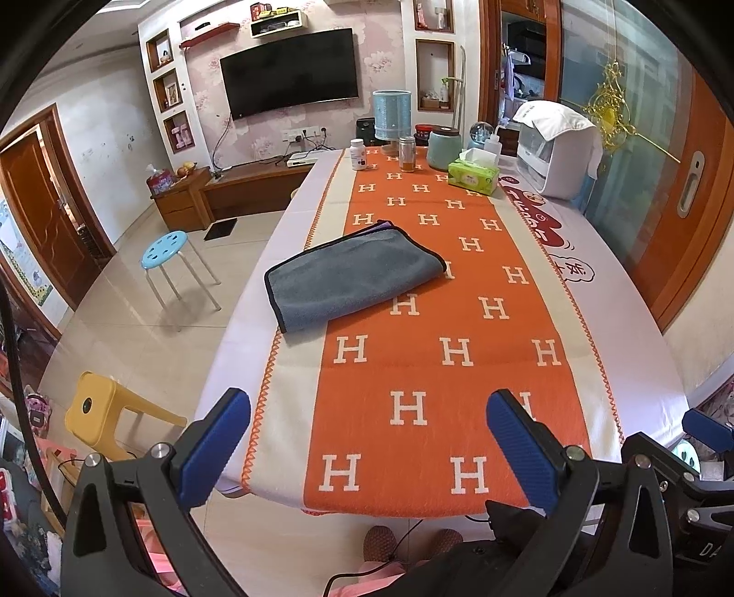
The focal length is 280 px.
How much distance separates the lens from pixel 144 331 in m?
1.463

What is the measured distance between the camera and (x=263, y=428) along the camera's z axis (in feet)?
1.082

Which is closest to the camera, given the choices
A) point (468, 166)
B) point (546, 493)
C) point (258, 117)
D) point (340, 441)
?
point (546, 493)

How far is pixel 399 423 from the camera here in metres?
0.326

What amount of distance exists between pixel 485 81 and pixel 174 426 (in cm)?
255.7

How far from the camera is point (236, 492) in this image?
0.289 m

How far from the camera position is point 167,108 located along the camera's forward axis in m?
1.593

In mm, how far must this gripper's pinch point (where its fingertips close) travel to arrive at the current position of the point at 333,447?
225

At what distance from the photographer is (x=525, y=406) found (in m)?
0.319

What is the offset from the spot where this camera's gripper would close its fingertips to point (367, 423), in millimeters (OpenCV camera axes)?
(3, 104, 199)

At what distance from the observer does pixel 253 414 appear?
13.48 inches

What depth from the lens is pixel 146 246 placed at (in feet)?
7.227

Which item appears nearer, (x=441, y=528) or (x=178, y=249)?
(x=441, y=528)

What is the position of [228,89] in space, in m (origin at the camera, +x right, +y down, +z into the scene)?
(-1.153, -1.858, 1.610)

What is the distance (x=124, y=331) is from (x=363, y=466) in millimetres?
2106

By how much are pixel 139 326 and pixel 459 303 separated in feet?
6.655

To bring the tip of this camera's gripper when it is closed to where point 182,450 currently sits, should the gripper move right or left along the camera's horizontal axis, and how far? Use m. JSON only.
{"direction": "left", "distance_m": 0.054}

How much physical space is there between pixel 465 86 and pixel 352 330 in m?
2.151

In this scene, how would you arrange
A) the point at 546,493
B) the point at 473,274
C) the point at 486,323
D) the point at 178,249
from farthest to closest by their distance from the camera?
the point at 178,249 > the point at 473,274 > the point at 486,323 > the point at 546,493

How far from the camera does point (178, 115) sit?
1696 millimetres

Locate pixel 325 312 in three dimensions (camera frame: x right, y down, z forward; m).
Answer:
(-0.060, 0.001, 0.428)

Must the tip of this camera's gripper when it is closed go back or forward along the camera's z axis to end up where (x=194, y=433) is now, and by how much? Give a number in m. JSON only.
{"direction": "back", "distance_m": 0.059}

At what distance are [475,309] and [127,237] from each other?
3.781 meters

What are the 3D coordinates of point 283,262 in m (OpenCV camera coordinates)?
(-0.163, -0.096, 0.538)

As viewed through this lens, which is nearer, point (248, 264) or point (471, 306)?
point (471, 306)

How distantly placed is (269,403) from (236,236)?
80.80 inches

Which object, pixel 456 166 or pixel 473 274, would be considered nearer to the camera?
pixel 473 274
